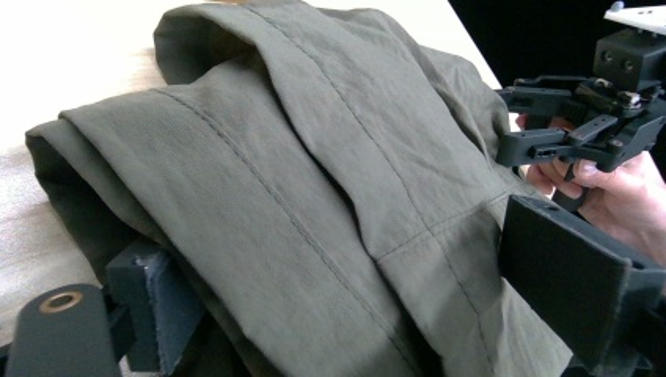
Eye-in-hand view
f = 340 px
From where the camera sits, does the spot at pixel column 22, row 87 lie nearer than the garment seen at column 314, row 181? no
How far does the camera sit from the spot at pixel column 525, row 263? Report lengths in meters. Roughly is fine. 0.08
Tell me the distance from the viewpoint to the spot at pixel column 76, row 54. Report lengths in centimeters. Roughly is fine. 10
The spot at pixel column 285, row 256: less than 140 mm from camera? yes
